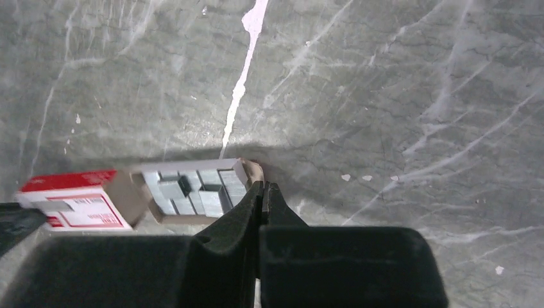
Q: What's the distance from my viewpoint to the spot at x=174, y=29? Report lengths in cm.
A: About 14.4 cm.
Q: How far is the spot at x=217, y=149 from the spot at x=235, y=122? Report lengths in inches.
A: ~0.8 in
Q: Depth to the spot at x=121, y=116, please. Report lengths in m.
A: The depth is 0.171 m.
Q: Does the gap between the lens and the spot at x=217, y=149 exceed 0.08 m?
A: yes
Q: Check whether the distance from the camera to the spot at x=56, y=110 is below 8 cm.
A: no
